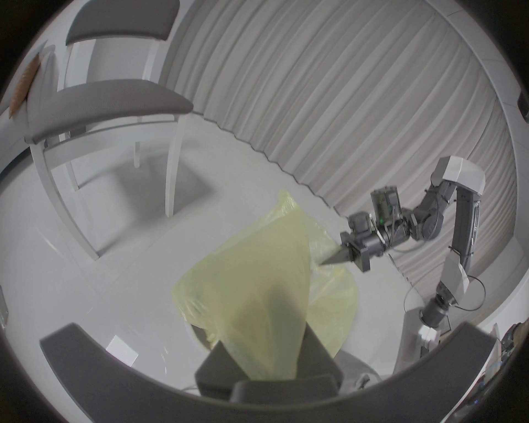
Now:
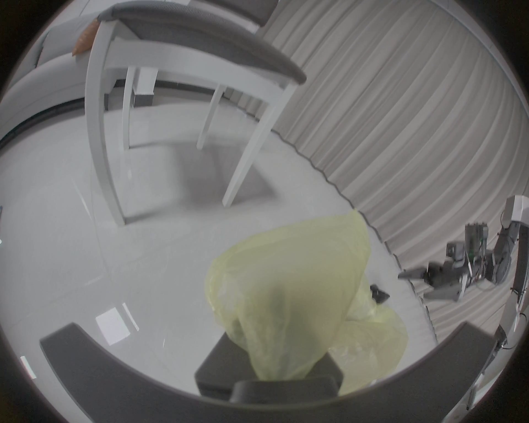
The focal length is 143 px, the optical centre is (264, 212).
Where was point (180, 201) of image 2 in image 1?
[133, 223]
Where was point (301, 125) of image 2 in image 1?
[236, 111]
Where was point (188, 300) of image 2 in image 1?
[160, 295]
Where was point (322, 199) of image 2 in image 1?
[262, 181]
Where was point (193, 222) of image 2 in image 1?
[147, 237]
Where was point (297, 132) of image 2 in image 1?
[233, 118]
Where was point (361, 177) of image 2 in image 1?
[299, 152]
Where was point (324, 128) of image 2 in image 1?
[257, 111]
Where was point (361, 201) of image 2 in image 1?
[303, 173]
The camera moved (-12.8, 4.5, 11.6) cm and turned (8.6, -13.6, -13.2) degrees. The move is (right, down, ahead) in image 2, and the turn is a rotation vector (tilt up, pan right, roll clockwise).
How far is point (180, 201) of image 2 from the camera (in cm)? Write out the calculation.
In image 1: (133, 223)
Lens distortion: too large to triangulate
Depth ≈ 41.3 cm
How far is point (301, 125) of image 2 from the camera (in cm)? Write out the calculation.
In image 1: (236, 111)
Lens distortion: too large to triangulate
Depth ≈ 126.0 cm
